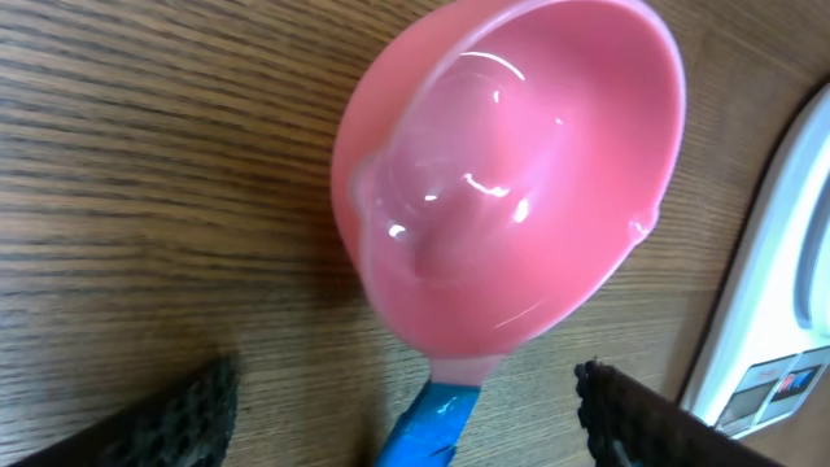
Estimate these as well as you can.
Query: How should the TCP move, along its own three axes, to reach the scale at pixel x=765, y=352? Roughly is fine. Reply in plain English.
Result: Measured from the fingertips in the tool frame, the scale at pixel x=765, y=352 lies 17 centimeters right, 7 centimeters down and 9 centimeters forward.
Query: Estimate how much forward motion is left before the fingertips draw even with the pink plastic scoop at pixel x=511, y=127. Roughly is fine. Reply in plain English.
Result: In the gripper's forward direction, the gap from the tips to the pink plastic scoop at pixel x=511, y=127 measures 3 centimeters.
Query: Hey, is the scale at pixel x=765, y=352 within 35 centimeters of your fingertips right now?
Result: yep
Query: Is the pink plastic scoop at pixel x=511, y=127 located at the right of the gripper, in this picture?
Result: yep
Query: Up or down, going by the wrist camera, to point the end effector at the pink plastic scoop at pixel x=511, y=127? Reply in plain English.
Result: In the camera picture, the vertical way to aim at the pink plastic scoop at pixel x=511, y=127 is up.
